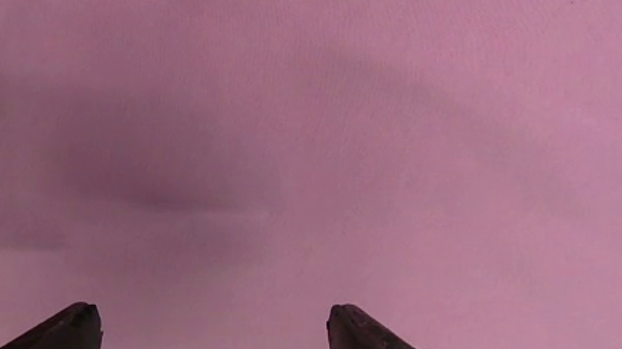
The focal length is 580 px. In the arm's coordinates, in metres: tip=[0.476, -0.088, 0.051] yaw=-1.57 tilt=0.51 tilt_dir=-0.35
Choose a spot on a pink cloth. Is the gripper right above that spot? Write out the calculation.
Pink cloth: pixel (213, 114)
Going straight down, the gripper lands at: (196, 257)
Gap right in the image ≈ 0.006 m
Gap up in the image ≈ 0.045 m
Image right, in the arm's axes = (cos(yaw), sin(yaw)) = (cos(-1.57), sin(-1.57)) = (0.001, -1.000)
Image up, in the arm's axes = (-sin(yaw), cos(yaw)) = (1.000, 0.001)
Move = gap right * image right + gap up * image up = 0.006 * (0.001, -1.000) + 0.045 * (1.000, 0.001) = (0.045, -0.006) m
Target = tip + move = (0.476, -0.088) + (0.045, -0.006) = (0.521, -0.094) m
Distance to move = sqrt(0.045^2 + (-0.006)^2) = 0.045 m
Lined up (within 0.02 m)? 0.045 >= 0.02, so no
